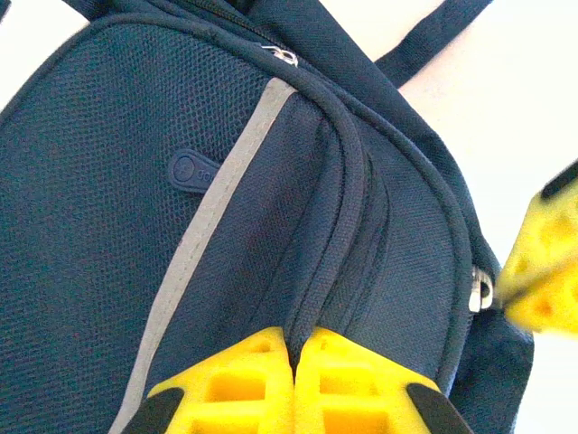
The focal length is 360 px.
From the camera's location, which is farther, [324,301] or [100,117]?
[100,117]

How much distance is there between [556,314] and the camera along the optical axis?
0.098 meters

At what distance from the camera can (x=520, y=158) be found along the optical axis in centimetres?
23.4

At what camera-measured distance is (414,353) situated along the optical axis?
10.0cm

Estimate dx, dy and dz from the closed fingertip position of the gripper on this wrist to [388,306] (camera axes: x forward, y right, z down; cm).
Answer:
(0.7, 2.7, -0.9)

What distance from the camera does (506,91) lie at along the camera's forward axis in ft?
0.782

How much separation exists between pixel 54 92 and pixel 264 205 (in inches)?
3.56

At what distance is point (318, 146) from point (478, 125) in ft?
0.587

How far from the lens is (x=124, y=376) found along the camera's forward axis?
11.5 cm

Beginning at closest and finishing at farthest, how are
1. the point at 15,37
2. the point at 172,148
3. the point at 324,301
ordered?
the point at 324,301, the point at 172,148, the point at 15,37

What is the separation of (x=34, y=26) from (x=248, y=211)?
208 mm

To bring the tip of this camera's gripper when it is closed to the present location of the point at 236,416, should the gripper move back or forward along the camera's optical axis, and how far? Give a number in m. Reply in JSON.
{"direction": "back", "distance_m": 0.034}

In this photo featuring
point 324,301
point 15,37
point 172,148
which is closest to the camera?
point 324,301

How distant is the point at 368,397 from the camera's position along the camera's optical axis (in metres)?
0.061

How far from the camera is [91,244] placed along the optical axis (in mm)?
123

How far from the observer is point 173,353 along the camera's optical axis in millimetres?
105

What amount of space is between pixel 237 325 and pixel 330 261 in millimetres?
37

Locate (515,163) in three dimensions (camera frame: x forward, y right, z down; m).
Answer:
(0.234, 0.150, -0.035)

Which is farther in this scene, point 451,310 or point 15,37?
point 15,37

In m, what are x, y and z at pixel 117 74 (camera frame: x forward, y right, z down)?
(0.125, -0.061, -0.050)

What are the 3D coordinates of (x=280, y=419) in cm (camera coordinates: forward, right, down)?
(5.6, -0.1, 3.2)

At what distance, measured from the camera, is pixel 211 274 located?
10.5 centimetres

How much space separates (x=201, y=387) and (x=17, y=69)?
23.6 centimetres

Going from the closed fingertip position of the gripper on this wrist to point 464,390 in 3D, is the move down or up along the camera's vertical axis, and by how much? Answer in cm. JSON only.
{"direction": "down", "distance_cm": 3.0}

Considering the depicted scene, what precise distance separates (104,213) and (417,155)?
0.108 m

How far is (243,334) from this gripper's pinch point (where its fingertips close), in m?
0.018
